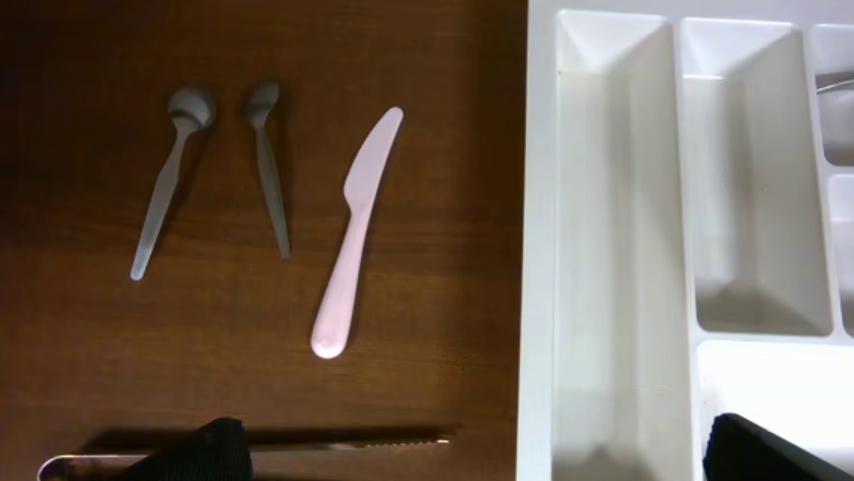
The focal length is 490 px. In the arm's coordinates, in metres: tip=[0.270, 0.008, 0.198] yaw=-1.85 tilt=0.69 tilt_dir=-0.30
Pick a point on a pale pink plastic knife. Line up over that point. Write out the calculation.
Pale pink plastic knife: at (331, 328)
Going straight down, the gripper lands at: (471, 405)
Gap right in the image ≈ -0.087 m
Gap up in the image ≈ 0.045 m
Image right, in the arm's axes = (cos(yaw), sin(yaw)) = (cos(-1.85), sin(-1.85)) = (-0.276, -0.961)
Image up, in the arm's axes = (-sin(yaw), cos(yaw)) = (0.961, -0.276)
Move = gap right × image right + gap up × image up = -0.087 × (-0.276, -0.961) + 0.045 × (0.961, -0.276) = (0.067, 0.071) m
New position = tip + move = (0.270, 0.008) + (0.067, 0.071) = (0.337, 0.079) m
Length of the move = √(0.067² + 0.071²) = 0.098 m
Lined up before the move (within 0.02 m)? 0.098 ≥ 0.02, so no
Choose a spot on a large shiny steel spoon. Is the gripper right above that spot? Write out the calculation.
Large shiny steel spoon: at (191, 107)
Going straight down, the gripper lands at: (471, 405)
Gap right in the image ≈ -0.192 m
Gap up in the image ≈ 0.193 m
Image right, in the arm's axes = (cos(yaw), sin(yaw)) = (cos(-1.85), sin(-1.85)) = (-0.276, -0.961)
Image up, in the arm's axes = (-sin(yaw), cos(yaw)) = (0.961, -0.276)
Move = gap right × image right + gap up × image up = -0.192 × (-0.276, -0.961) + 0.193 × (0.961, -0.276) = (0.238, 0.131) m
New position = tip + move = (0.270, 0.008) + (0.238, 0.131) = (0.508, 0.139) m
Length of the move = √(0.238² + 0.131²) = 0.272 m
Lined up (within 0.02 m)? 0.272 ≥ 0.02, so no
